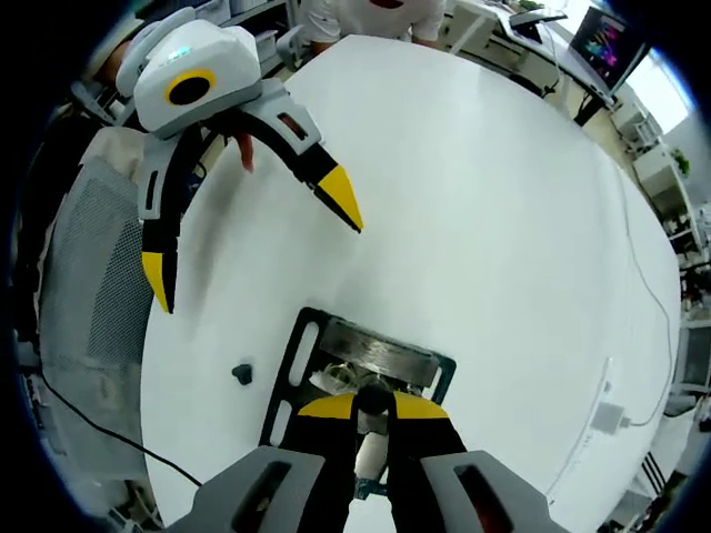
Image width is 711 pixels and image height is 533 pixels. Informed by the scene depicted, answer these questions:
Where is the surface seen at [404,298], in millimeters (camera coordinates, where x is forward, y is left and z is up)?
(192, -30, -13)

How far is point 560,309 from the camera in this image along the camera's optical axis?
7.66 inches

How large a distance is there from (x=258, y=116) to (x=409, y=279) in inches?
6.68

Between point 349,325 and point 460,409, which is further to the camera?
point 460,409

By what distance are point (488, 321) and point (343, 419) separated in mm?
165

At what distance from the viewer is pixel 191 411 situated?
0.168m

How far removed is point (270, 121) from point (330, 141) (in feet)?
0.376

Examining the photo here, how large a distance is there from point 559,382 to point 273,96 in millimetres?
371

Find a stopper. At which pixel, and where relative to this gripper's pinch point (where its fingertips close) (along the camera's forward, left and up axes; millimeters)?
[372,396], offset (-8, 1, 0)

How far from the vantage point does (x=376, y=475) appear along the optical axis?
14.3 cm

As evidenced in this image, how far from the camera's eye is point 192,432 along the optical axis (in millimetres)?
163

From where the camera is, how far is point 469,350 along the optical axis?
0.187 m

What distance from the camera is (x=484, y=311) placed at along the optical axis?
19.2 centimetres

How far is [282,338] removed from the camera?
0.604 feet

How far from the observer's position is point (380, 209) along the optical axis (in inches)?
8.04

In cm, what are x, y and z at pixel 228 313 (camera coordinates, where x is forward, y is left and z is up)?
(18.6, 12.7, -2.8)

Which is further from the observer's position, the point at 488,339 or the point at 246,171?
the point at 246,171

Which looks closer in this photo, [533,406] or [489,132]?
[533,406]
